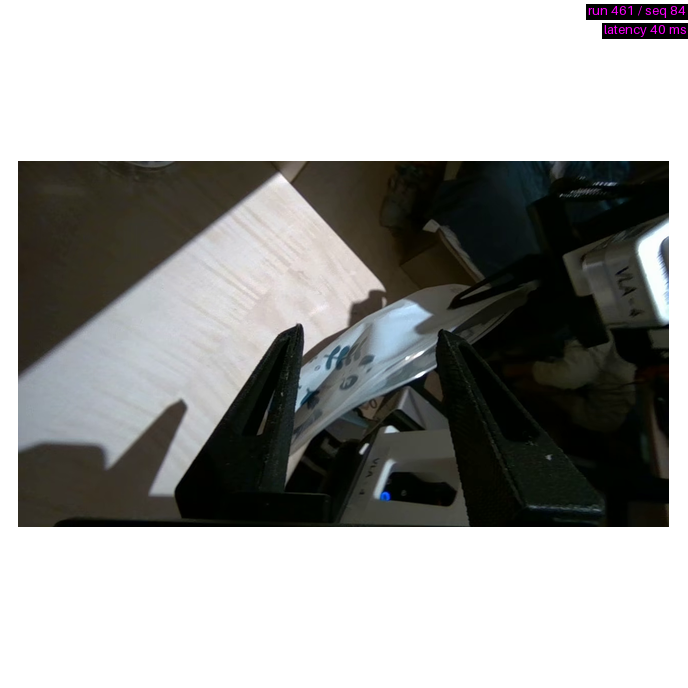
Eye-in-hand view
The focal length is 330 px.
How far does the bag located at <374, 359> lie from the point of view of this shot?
About 23 cm.
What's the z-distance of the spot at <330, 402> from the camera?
About 23 cm.
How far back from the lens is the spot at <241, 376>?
About 28 cm.
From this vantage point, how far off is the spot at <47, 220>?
About 23 cm.
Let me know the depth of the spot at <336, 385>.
About 24 cm.
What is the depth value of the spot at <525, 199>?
About 121 cm.
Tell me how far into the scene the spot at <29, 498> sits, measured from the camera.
About 19 cm.
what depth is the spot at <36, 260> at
About 22 cm.
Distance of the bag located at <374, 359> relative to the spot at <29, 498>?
About 22 cm.
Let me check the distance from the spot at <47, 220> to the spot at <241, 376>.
About 17 cm.
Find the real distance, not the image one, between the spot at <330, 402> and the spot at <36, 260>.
About 22 cm.
